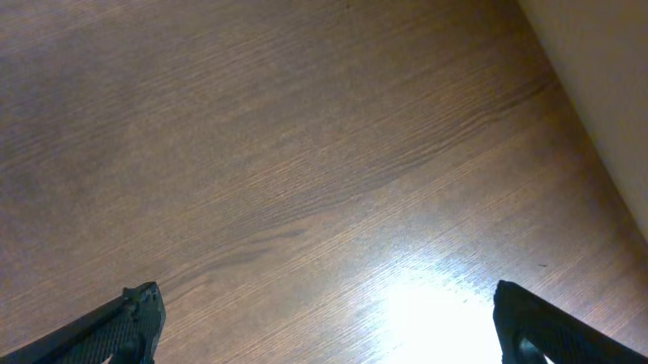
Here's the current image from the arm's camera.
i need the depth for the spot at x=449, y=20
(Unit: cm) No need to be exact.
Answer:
~39 centimeters.
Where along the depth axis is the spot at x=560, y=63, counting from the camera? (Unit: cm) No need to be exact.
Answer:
~41 centimeters.
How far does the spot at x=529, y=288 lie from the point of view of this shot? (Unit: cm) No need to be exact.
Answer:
~37 centimeters.
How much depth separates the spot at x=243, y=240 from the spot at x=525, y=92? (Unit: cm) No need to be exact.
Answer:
~8 centimeters.
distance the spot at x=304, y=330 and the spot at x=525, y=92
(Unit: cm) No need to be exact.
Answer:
~38 centimeters.
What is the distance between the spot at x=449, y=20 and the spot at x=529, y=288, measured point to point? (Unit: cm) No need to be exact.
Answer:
~33 centimeters.
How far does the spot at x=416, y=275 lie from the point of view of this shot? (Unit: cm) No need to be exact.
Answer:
~35 centimeters.
